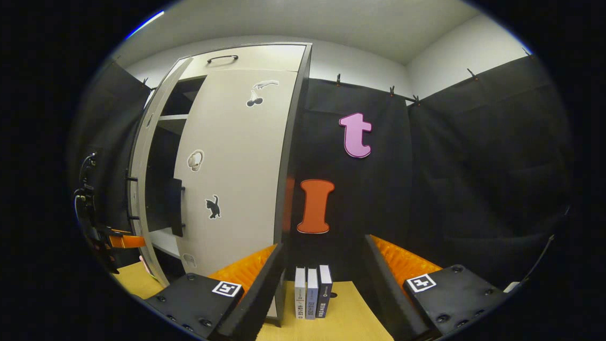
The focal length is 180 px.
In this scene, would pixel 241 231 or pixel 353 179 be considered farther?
pixel 353 179

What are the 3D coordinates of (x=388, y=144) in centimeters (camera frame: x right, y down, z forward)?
(49.8, -17.5, 89.4)

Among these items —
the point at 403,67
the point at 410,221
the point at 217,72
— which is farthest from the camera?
the point at 403,67

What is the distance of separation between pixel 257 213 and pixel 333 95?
939 millimetres

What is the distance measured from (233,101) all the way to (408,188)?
3.185ft

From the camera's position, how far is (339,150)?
0.87m

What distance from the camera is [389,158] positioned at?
87.9 cm

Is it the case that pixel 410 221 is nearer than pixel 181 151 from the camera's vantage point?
No

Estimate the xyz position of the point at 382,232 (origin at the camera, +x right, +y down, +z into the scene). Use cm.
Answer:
(42.9, 39.2, 80.0)

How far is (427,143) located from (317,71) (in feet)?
4.48

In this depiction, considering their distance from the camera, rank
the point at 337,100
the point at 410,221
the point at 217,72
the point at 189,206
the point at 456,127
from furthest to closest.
the point at 337,100 → the point at 410,221 → the point at 456,127 → the point at 217,72 → the point at 189,206

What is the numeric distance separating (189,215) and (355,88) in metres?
1.18

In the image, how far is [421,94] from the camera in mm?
1340

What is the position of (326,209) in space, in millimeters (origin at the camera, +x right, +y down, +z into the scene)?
(114, 217, 808)

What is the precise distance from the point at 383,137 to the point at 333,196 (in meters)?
0.49

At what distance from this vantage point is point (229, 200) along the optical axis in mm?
338

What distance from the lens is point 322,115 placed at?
0.92 m

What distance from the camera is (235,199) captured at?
0.34 metres

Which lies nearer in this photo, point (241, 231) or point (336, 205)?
point (241, 231)

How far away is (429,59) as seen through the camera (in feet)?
3.78

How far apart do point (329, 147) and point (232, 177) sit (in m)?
0.62

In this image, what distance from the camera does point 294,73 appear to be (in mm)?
387

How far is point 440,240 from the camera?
59.1cm
